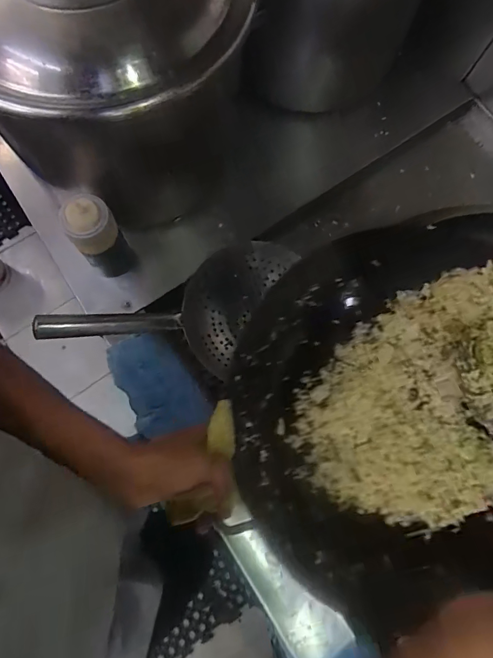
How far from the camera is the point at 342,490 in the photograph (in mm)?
578

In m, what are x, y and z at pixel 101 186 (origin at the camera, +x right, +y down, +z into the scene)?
(-0.235, -0.234, 0.642)

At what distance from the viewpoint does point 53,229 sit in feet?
2.535

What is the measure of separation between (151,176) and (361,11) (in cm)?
44.5

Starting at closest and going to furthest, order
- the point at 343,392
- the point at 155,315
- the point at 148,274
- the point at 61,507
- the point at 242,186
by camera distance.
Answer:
the point at 61,507
the point at 343,392
the point at 155,315
the point at 242,186
the point at 148,274

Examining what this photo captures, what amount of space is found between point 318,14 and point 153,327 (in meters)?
0.565

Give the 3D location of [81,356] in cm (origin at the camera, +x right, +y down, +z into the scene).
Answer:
(-57.5, 8.0, 145.7)

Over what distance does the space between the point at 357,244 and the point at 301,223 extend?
27.0 centimetres

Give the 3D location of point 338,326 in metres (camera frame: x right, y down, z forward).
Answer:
(0.128, -0.010, 0.598)

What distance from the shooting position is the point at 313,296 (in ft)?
1.845

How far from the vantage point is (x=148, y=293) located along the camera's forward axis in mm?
831

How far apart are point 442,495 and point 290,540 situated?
20.2 centimetres

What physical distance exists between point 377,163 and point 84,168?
0.539 m

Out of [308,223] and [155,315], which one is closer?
[155,315]

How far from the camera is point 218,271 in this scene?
70.9cm

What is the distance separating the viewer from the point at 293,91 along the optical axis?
2.591 feet

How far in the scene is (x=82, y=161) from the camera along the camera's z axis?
590mm

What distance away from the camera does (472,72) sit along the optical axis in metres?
0.784

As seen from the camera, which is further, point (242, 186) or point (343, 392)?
point (242, 186)

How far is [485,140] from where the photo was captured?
2.701ft

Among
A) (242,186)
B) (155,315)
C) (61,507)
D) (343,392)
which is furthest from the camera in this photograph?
(242,186)

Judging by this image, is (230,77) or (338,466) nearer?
(338,466)

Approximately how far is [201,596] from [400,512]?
0.996 meters
